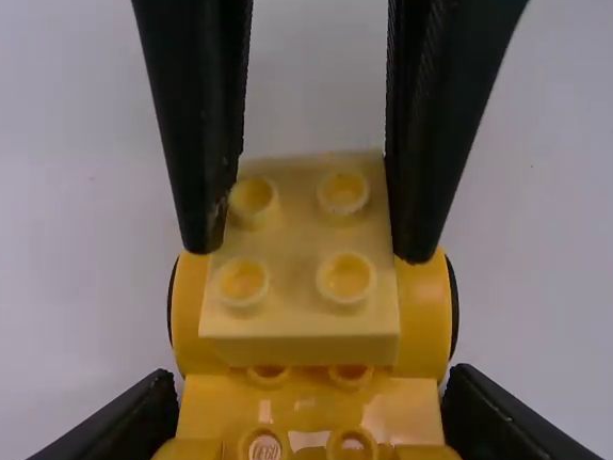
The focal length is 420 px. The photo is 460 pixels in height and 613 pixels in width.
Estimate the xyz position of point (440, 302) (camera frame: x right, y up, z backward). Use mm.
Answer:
(25, -13, -77)

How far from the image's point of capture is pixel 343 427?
0.071 m

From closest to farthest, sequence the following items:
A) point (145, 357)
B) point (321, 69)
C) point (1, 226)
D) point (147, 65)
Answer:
point (147, 65) → point (145, 357) → point (1, 226) → point (321, 69)

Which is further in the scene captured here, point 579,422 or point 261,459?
point 579,422

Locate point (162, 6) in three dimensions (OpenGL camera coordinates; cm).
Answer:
(-1.7, 2.7, -5.0)

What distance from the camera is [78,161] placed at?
0.147 metres

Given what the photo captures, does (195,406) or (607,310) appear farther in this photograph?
(607,310)

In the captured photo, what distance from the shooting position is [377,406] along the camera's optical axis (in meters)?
0.075

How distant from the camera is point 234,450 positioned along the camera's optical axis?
0.239 ft

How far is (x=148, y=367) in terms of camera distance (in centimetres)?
10.6

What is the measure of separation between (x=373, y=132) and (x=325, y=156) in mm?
72

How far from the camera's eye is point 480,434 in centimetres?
7.6

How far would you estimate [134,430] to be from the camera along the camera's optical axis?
7.3cm

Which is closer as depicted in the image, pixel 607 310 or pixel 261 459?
pixel 261 459

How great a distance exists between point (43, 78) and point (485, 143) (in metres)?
0.177

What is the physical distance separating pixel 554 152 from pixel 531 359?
3.02 inches

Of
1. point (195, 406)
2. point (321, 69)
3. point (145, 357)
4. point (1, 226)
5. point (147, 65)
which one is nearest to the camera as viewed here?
point (147, 65)

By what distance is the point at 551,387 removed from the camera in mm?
100

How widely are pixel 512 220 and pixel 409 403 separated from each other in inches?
3.04

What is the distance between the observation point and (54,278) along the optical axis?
0.121m

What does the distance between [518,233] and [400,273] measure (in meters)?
0.068

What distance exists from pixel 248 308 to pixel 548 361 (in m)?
0.083

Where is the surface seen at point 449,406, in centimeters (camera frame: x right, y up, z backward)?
(3.2, -4.0, -9.2)
